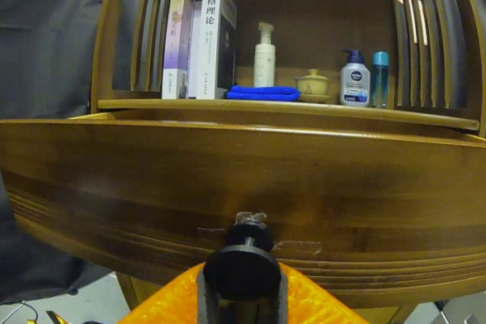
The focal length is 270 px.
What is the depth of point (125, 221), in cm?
17.1
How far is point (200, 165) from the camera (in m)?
0.149
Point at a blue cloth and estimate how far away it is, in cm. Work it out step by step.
Position in the image: (278, 92)
Edge pixels: (227, 93), (299, 94)
Apparent size = sqrt((299 - 227)**2 + (94 - 93)**2) = 72 px
True size ~ 13.4 cm
Depth = focal length * true size / apparent size = 270 * 13.4 / 72 = 50.2 cm
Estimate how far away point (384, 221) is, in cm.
14.0
